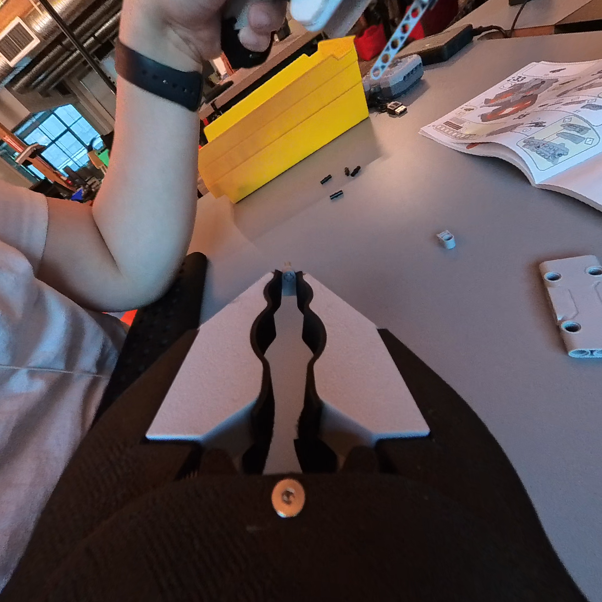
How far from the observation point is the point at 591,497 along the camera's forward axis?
10.7 centimetres

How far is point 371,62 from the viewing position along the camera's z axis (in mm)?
1737

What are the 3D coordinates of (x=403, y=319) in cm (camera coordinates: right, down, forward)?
(6.7, 1.2, 19.2)

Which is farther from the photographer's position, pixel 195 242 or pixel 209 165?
pixel 195 242

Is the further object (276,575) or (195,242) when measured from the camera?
(195,242)

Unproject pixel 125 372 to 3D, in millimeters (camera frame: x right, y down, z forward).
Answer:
(-176, 71, 280)

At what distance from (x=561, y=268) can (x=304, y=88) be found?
40.3 centimetres

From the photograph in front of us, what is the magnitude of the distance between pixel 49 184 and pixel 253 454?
2.694 meters

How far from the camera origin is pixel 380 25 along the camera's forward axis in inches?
136.27

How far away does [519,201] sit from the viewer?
208 mm

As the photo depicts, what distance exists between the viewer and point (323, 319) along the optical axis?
101 mm

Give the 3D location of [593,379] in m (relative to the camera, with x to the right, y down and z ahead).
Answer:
(0.126, 0.034, 0.128)

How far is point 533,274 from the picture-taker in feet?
0.556

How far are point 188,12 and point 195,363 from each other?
24.1 centimetres

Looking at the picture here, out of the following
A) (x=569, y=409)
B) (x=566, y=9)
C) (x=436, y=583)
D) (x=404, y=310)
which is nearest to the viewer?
(x=436, y=583)

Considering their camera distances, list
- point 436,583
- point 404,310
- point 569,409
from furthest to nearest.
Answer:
point 404,310 > point 569,409 > point 436,583

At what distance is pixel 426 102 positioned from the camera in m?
0.386

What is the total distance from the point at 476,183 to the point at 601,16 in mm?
277

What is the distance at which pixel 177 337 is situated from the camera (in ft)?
0.924

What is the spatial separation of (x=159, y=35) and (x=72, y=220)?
0.691 ft

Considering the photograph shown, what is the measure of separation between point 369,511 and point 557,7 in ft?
2.016

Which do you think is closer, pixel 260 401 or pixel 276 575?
pixel 276 575

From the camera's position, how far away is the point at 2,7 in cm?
413.3
